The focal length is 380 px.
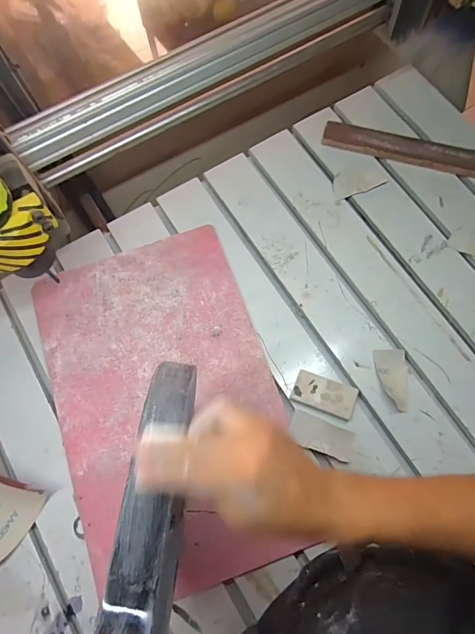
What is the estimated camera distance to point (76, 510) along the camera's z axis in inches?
21.47

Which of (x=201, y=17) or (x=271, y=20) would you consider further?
(x=201, y=17)

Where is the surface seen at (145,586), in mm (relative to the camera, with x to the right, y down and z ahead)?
(-64, 189, 255)

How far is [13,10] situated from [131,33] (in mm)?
276

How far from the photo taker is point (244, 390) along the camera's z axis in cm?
59.2

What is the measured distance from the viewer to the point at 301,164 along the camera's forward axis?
736mm

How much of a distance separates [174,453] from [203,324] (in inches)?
14.65

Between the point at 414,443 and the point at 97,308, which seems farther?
the point at 97,308

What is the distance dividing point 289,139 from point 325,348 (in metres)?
0.417

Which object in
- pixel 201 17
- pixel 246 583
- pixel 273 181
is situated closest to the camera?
pixel 246 583

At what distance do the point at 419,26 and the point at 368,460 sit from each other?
0.739 m

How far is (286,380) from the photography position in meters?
0.604

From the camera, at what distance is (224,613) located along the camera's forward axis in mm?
495

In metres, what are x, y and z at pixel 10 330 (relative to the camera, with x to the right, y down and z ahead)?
(-0.388, 0.025, 0.665)

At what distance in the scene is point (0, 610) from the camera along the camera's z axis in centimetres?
51.3

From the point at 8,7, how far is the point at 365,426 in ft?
3.326

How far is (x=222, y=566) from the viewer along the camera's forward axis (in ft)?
1.677

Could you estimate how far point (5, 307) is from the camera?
0.681m

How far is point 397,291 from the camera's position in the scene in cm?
63.8

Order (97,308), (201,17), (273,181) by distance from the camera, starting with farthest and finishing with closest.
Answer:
(201,17) > (273,181) > (97,308)

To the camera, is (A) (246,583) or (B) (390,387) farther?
(B) (390,387)

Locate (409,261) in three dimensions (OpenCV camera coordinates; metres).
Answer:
(0.305, -0.097, 0.668)

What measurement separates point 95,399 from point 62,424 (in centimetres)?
6.1
